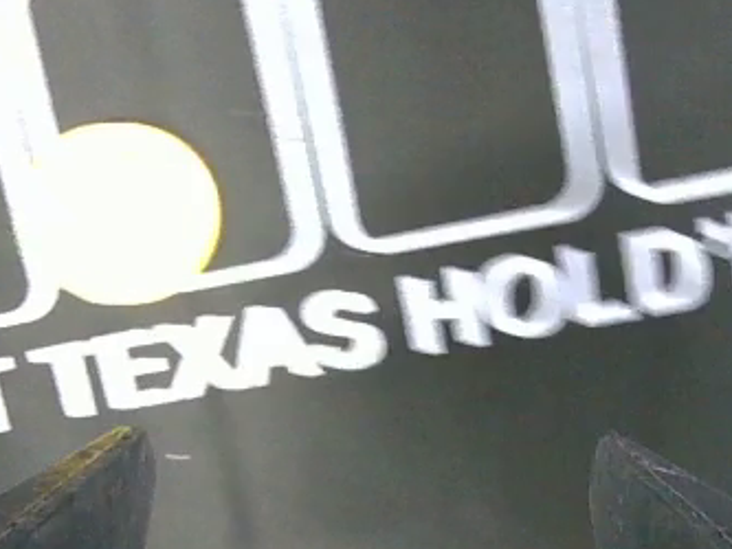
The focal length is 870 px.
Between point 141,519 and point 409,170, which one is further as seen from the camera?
point 409,170

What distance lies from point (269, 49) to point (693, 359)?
14.8cm

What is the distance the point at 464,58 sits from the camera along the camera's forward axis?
0.24m

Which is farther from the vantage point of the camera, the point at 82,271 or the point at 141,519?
the point at 82,271

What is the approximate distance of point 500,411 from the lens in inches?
9.85

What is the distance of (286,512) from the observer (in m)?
0.26

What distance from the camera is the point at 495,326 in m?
0.25

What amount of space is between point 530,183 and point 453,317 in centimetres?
4.3

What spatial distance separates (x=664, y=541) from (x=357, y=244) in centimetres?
15.2

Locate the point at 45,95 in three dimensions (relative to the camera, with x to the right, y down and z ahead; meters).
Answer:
(-0.089, -0.050, 0.247)

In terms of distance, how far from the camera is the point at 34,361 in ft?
0.84

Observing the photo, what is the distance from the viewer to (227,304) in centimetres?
25.1

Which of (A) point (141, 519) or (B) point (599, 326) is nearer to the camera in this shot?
(A) point (141, 519)

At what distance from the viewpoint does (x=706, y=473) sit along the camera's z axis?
24.9 cm

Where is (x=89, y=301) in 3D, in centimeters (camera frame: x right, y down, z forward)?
(-8.0, 0.8, 25.2)

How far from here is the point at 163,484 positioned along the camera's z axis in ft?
0.84

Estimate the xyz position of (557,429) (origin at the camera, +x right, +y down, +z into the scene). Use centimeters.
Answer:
(5.6, 4.6, 25.0)

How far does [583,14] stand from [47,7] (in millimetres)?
146

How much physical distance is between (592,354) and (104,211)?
5.72 inches

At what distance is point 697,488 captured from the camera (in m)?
0.11

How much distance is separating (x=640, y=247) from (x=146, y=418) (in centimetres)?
15.2
